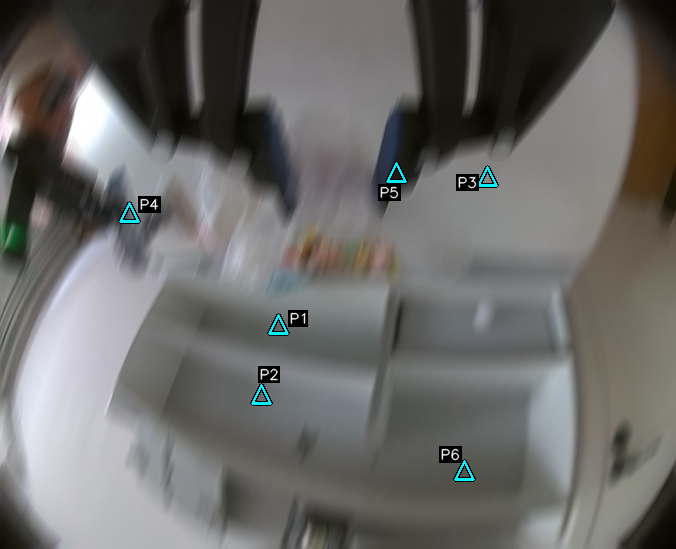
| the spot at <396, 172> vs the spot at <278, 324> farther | spot at <278, 324> |
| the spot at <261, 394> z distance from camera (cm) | 44 |
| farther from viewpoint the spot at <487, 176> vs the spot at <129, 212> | spot at <129, 212> |
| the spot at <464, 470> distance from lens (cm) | 28 |
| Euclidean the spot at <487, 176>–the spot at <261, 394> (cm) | 49 |
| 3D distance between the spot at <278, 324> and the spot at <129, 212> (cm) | 38 |
